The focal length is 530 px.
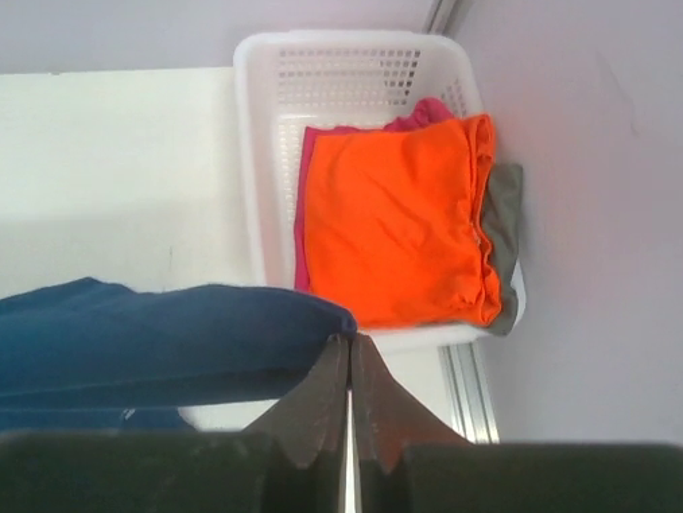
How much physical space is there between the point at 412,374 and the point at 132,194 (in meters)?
0.383

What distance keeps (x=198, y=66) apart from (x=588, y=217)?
507mm

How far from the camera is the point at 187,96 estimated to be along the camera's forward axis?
0.667 metres

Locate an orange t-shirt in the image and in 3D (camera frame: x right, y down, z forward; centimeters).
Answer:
(399, 214), at (6.3, -4.5, 57.5)

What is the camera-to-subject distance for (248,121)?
1.782ft

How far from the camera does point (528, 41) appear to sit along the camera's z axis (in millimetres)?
500

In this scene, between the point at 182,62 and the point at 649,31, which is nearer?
the point at 649,31

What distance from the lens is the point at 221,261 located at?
23.60 inches

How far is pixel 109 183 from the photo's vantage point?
613mm

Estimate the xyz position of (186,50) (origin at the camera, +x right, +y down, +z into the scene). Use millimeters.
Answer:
(-189, -251, 656)

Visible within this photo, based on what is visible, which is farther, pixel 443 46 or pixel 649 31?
pixel 443 46

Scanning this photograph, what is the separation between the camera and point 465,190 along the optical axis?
0.562 metres

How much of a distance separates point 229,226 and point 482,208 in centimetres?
28.6

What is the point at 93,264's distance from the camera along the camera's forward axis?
578 mm

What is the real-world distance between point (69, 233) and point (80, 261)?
0.036 metres

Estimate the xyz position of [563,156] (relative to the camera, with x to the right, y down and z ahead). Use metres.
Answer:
(0.195, -0.087, 0.460)

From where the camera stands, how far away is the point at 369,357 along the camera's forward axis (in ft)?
0.377

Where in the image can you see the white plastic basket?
(350, 67)
